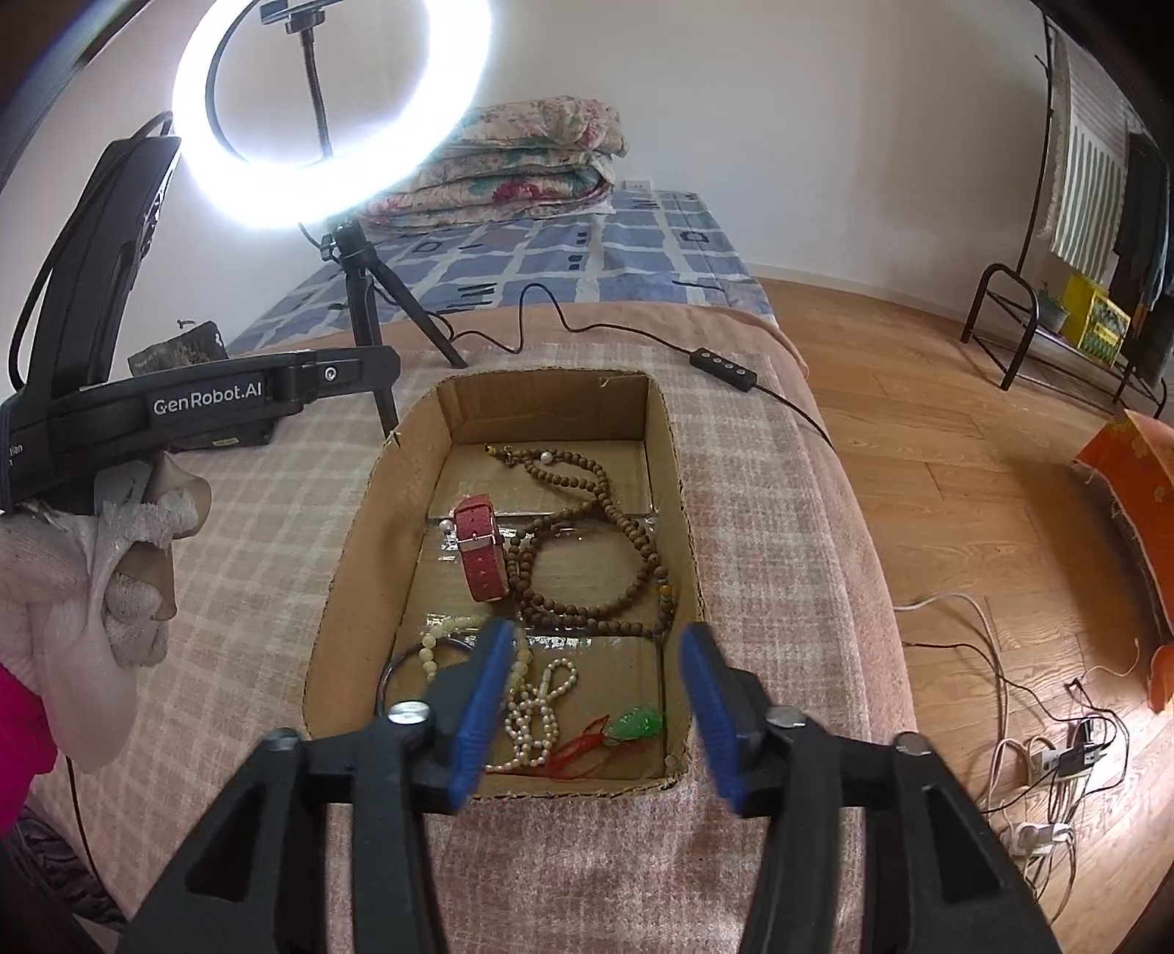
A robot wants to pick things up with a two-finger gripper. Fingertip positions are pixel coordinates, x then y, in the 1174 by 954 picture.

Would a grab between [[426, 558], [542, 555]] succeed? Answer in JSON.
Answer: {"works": true}

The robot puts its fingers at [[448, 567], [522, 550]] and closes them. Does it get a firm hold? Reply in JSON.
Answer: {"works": true}

